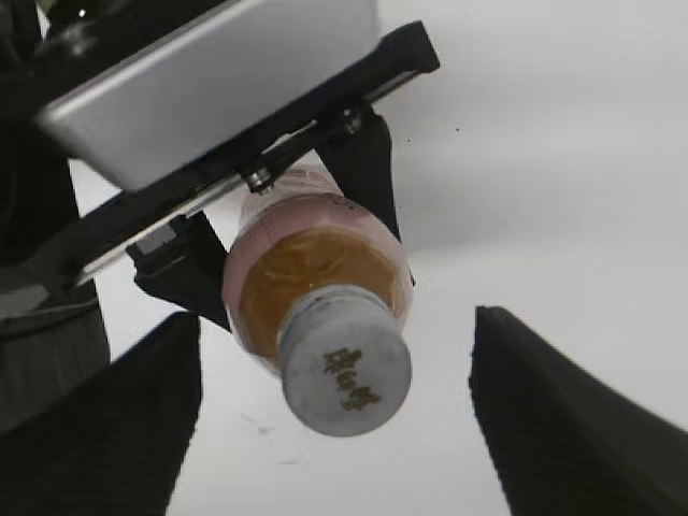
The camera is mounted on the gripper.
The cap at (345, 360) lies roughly 1 centimetre from the fingertips.
